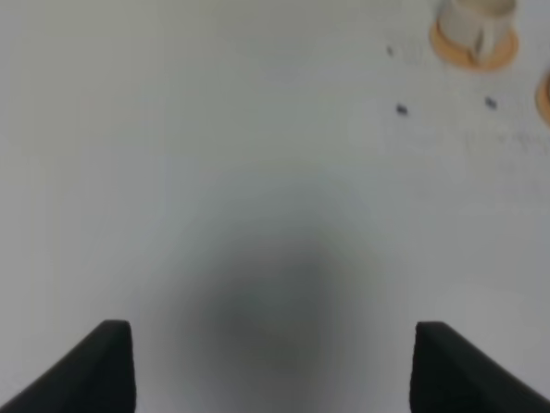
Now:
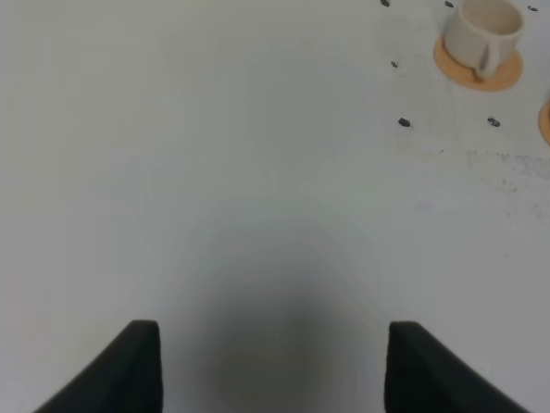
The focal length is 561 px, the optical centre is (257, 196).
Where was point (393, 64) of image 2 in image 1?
[389, 49]
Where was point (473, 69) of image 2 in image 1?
[468, 52]
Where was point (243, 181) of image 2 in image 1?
[249, 181]
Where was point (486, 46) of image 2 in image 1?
[480, 29]
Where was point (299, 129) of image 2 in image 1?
[300, 124]
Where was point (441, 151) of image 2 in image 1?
[440, 137]
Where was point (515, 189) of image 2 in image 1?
[513, 170]
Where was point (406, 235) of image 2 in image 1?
[408, 224]
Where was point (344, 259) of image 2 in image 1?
[350, 251]
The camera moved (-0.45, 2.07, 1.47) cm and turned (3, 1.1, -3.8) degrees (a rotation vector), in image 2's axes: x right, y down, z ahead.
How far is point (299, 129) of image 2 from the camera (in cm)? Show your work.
Same point in image 1: (300, 124)
Lens distortion: small
With the camera's turn undone = (300, 124) rotated by (-3, -1.1, 3.8) degrees = (293, 156)
Parallax in y = 156 - 129 = 27 px
Pixels from centre = 156 - 196 = -40 px
Depth = (focal length * move down - pixels from centre * move ahead) / parallax = (561 * 2.07 - (-40) * 1.47) / 27 = (1161.27 - (-58.8)) / 27 = 1220.07 / 27 = 45.2 cm
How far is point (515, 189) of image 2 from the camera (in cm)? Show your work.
Same point in image 1: (513, 170)
Lens distortion: small
With the camera's turn undone = (513, 170) rotated by (-3, -1.1, 3.8) degrees = (500, 216)
Parallax in y = 216 - 189 = 27 px
Pixels from centre = 216 - 196 = 20 px
Depth = (focal length * move down - pixels from centre * move ahead) / parallax = (561 * 2.07 - 20 * 1.47) / 27 = (1161.27 - 29.4) / 27 = 1131.87 / 27 = 41.9 cm
